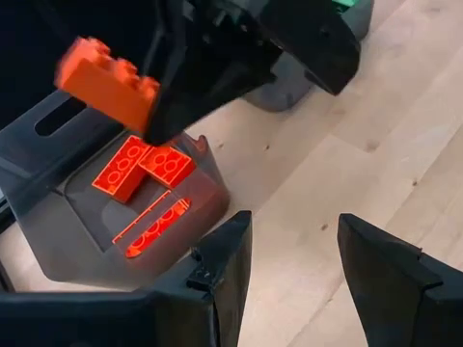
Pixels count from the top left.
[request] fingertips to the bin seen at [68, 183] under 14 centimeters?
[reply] no
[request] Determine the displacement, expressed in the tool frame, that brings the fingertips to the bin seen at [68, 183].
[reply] left 22.8 centimeters / down 6.8 centimeters / forward 22.3 centimeters
